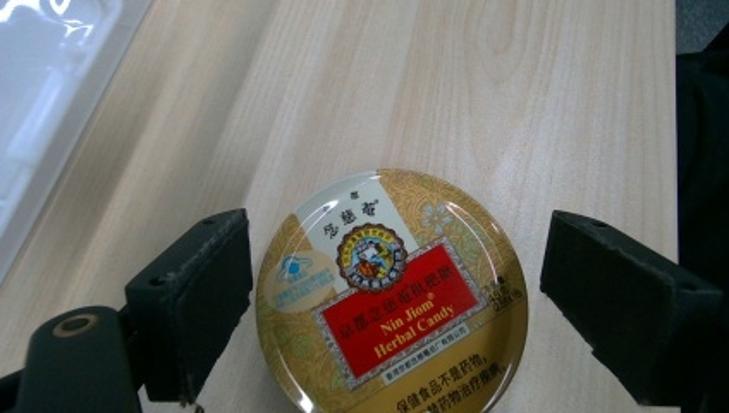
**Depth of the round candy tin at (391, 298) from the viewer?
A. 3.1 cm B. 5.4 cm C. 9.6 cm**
C.

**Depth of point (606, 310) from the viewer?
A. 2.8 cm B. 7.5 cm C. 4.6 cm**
B.

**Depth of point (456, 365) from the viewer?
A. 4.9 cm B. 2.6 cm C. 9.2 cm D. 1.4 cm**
C.

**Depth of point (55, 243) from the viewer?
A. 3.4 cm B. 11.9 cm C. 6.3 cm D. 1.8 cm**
B.

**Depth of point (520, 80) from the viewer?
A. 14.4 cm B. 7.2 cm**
A.

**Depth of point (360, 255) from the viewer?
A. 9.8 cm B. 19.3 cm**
A.

